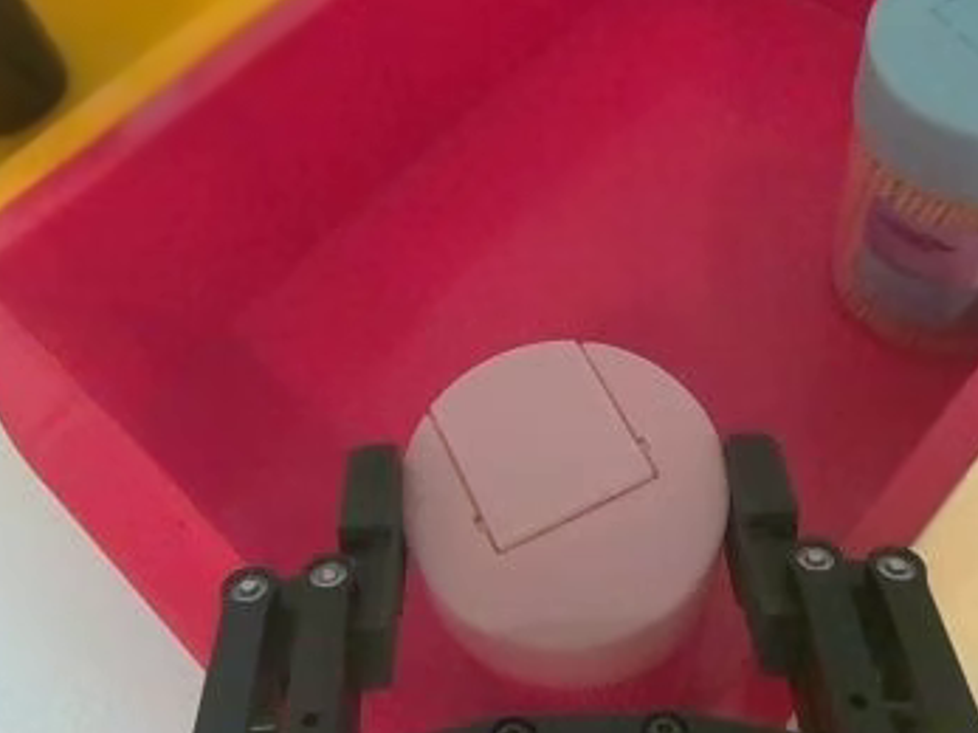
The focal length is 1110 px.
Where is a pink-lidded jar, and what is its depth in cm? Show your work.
Location: (559, 573)
Endpoints: (566, 339), (566, 689)
Size in the image = 689 - 339 = 350 px
Physical size ~ 4.7 cm
Distance = focal length * physical size / size in the image = 1110 * 4.7 / 350 = 14.9 cm
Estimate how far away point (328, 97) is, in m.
0.267
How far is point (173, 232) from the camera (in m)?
0.251
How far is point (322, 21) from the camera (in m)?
0.254
